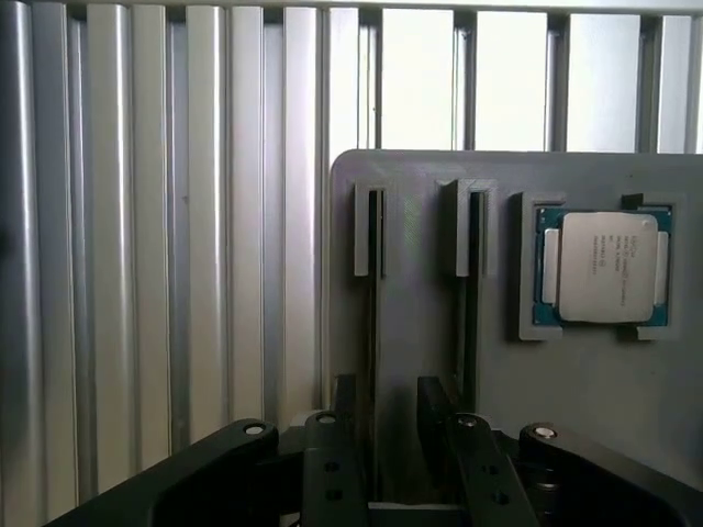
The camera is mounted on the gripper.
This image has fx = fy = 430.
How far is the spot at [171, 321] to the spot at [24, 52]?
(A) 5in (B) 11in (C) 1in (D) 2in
(A)
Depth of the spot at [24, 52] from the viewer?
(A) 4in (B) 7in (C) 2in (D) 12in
(B)
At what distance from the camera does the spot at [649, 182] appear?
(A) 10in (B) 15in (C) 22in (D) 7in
(D)
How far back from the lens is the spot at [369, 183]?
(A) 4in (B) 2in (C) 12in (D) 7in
(D)
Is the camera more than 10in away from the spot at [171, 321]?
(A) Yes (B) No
(B)
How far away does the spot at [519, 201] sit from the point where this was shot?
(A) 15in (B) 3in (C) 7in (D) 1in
(C)
